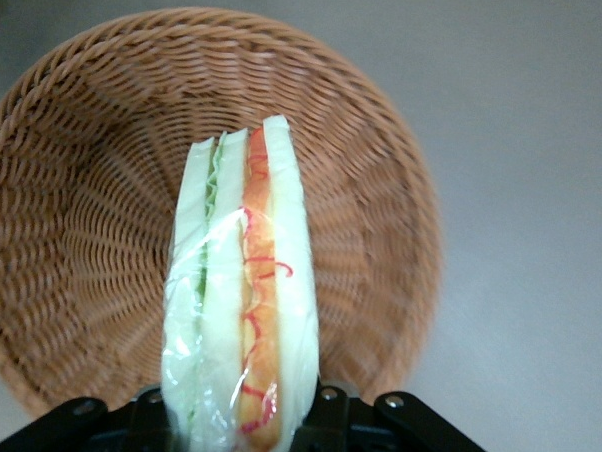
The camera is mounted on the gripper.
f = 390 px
In this image, the depth of the spot at x=514, y=41 is roughly 28 cm.
The segment joining the basket located at x=89, y=190 and the sandwich located at x=241, y=291 has a length of 21 cm.
In this photo, of the basket located at x=89, y=190 and the sandwich located at x=241, y=291, the one closer to the camera is the sandwich.
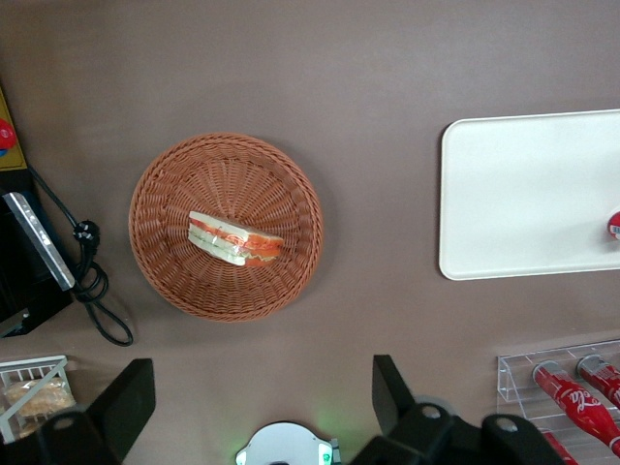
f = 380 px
In this image, the depth of the basket located at x=232, y=174 is roughly 59 cm.
The segment joining the spot at x=465, y=149 and the spot at x=242, y=263 has a length of 39 cm.
In this photo, of the spot at x=365, y=353 and the spot at x=465, y=149, the one closer to the camera is the spot at x=465, y=149.
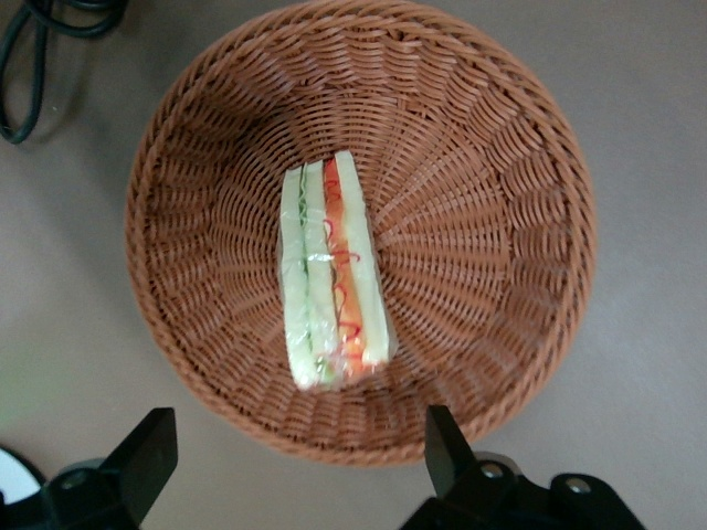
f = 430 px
In this image, the depth of the basket located at x=519, y=198 is roughly 27 cm.
The segment joining the basket located at x=519, y=198 and the spot at x=499, y=403 has a length of 13 cm.
In this photo, of the spot at x=499, y=403 and the spot at x=166, y=71, the one closer to the camera is the spot at x=499, y=403.
